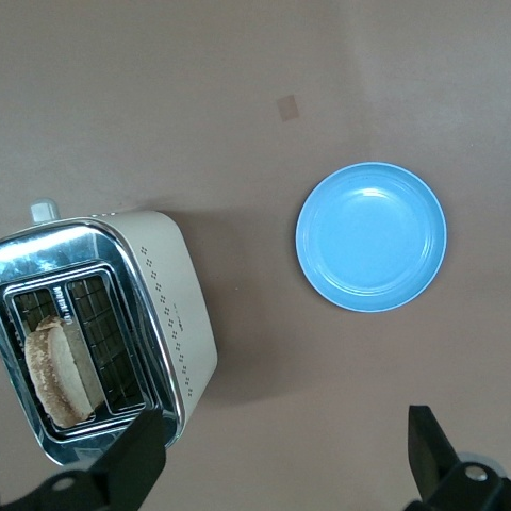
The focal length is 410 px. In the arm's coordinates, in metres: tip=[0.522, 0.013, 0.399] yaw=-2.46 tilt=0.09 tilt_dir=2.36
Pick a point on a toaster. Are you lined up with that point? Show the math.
Toaster: at (114, 274)
Going straight down, the gripper lands at: (304, 255)
Error right in the picture ≈ -0.175 m
Error up in the picture ≈ 0.012 m (measured parallel to the ground, though from here the point appears below the landing spot)
Picture right, in the arm's axes = (cos(yaw), sin(yaw)) = (cos(-2.46), sin(-2.46)) = (-0.777, -0.630)
Picture up, in the arm's axes = (-sin(yaw), cos(yaw)) = (0.630, -0.777)
Move = error right × picture right + error up × picture up = -0.175 × (-0.777, -0.630) + 0.012 × (0.630, -0.777) = (0.144, 0.101) m
New position = tip + move = (0.522, 0.013) + (0.144, 0.101) = (0.666, 0.114) m
Distance to move = √(0.144² + 0.101²) = 0.176 m
Lined up (within 0.02 m)? 0.176 ≥ 0.02, so no
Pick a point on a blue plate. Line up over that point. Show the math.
Blue plate: at (372, 226)
Going straight down, the gripper lands at: (304, 255)
Error right in the picture ≈ 0.091 m
Error up in the picture ≈ 0.036 m
Picture right, in the arm's axes = (cos(yaw), sin(yaw)) = (cos(-2.46), sin(-2.46)) = (-0.777, -0.630)
Picture up, in the arm's axes = (-sin(yaw), cos(yaw)) = (0.630, -0.777)
Move = error right × picture right + error up × picture up = 0.091 × (-0.777, -0.630) + 0.036 × (0.630, -0.777) = (-0.048, -0.085) m
New position = tip + move = (0.522, 0.013) + (-0.048, -0.085) = (0.474, -0.072) m
Distance to move = √((-0.048)² + (-0.085)²) = 0.098 m
Already lined up (within 0.02 m)? 0.098 ≥ 0.02, so no
